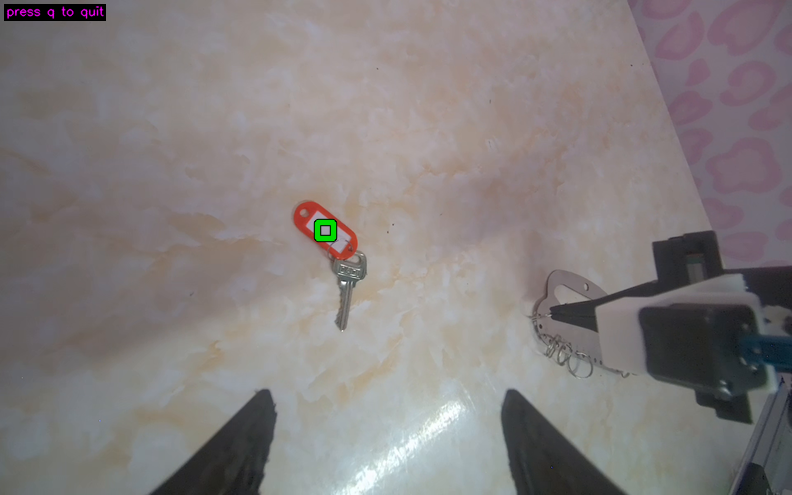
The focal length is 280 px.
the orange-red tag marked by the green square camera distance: 19.4 centimeters
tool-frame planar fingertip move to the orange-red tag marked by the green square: Left 3.9 centimeters / up 1.1 centimeters
